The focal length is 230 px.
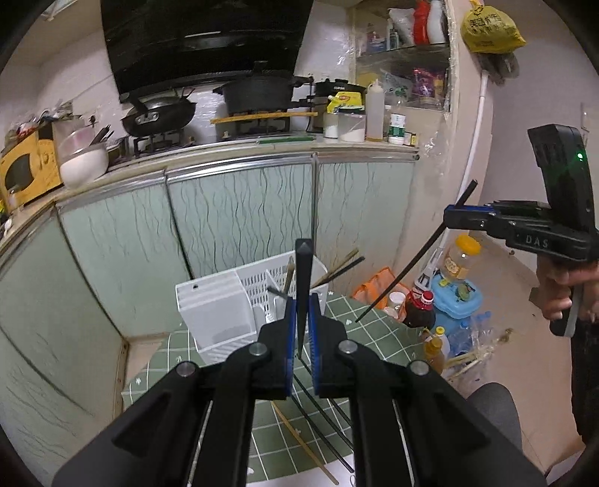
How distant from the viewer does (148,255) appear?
0.642 m

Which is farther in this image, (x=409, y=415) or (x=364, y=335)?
(x=364, y=335)

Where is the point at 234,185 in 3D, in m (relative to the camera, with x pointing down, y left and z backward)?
(-0.182, 0.188, -0.636)

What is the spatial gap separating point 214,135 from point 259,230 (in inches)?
26.45

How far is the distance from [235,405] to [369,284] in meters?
0.834

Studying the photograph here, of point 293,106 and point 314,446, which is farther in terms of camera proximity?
point 293,106

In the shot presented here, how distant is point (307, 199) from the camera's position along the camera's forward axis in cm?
73.4

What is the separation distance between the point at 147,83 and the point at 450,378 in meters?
1.882

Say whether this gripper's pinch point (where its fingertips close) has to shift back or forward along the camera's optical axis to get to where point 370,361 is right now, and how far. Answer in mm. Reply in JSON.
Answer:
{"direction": "back", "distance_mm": 61}

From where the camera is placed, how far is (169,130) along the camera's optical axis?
69.2 cm

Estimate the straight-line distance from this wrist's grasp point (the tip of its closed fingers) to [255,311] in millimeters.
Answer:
222

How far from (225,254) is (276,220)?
0.205 m

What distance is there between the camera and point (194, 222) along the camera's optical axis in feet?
2.134

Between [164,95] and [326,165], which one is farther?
[164,95]

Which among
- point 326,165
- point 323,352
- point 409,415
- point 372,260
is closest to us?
point 409,415

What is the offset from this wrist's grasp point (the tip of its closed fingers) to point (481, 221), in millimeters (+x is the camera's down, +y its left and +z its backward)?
(-58, -159, -23)

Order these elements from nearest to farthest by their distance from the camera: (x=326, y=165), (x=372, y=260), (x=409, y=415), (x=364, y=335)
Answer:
(x=409, y=415) < (x=364, y=335) < (x=326, y=165) < (x=372, y=260)

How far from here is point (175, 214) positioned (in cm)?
61.4

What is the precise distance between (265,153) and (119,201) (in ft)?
1.533

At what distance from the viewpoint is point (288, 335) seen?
0.289 feet

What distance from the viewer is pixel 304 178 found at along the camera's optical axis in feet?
2.272

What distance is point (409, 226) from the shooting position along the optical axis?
912 mm

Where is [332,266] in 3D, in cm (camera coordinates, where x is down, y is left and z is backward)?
(6.9, -13.2, -90.6)

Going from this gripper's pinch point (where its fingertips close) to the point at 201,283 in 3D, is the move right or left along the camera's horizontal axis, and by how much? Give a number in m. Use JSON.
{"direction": "left", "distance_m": 0.154}

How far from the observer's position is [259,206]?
69.7 centimetres

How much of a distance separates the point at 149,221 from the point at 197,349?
47.2cm

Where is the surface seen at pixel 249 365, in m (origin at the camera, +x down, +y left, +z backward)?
(0.040, 0.017, -0.070)
